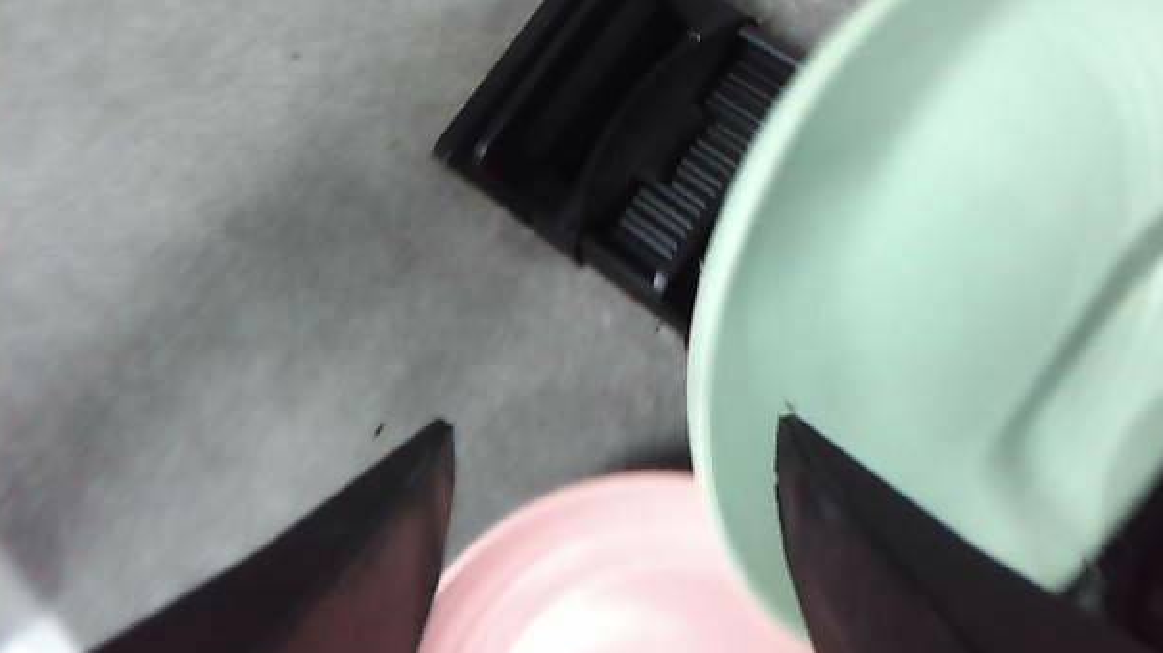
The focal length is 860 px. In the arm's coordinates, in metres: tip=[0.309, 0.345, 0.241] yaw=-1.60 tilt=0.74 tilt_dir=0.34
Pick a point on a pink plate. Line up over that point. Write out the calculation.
Pink plate: pixel (601, 596)
Going straight down, the gripper lands at: (710, 473)
Offset right in the picture ~ -0.066 m
Offset up in the picture ~ -0.036 m
Picture right, in the arm's axes = (cos(yaw), sin(yaw)) = (cos(-1.60), sin(-1.60)) = (-0.029, -1.000)
Picture up, in the arm's axes = (-sin(yaw), cos(yaw)) = (1.000, -0.029)
Move = offset right * picture right + offset up * picture up = -0.066 * (-0.029, -1.000) + (-0.036) * (1.000, -0.029) = (-0.034, 0.067) m
Target = tip + move = (0.309, 0.345) + (-0.034, 0.067) = (0.275, 0.412) m
Distance to move = sqrt((-0.034)**2 + 0.067**2) = 0.075 m
Lined up before moving (within 0.02 m)? 0.075 >= 0.02, so no
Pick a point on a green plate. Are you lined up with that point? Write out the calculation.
Green plate: pixel (954, 271)
Going straight down, the gripper lands at: (710, 473)
Offset right in the picture ~ 0.058 m
Offset up in the picture ~ 0.058 m
Picture right, in the arm's axes = (cos(yaw), sin(yaw)) = (cos(-1.60), sin(-1.60)) = (-0.029, -1.000)
Picture up, in the arm's axes = (-sin(yaw), cos(yaw)) = (1.000, -0.029)
Move = offset right * picture right + offset up * picture up = 0.058 * (-0.029, -1.000) + 0.058 * (1.000, -0.029) = (0.056, -0.060) m
Target = tip + move = (0.309, 0.345) + (0.056, -0.060) = (0.365, 0.285) m
Distance to move = sqrt(0.056**2 + (-0.060)**2) = 0.082 m
Lined up (within 0.02 m)? 0.082 >= 0.02, so no
